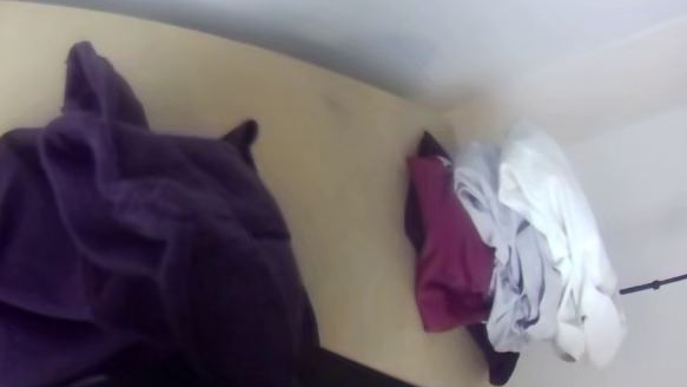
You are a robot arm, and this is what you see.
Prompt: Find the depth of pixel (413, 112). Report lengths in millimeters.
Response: 527

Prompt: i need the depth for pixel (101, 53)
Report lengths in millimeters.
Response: 211

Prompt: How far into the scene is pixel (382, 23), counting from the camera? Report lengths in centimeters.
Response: 53.2

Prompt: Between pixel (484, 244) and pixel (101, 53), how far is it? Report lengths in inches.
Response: 15.3

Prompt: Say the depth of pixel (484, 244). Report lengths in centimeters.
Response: 41.5

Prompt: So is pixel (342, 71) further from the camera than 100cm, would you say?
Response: no

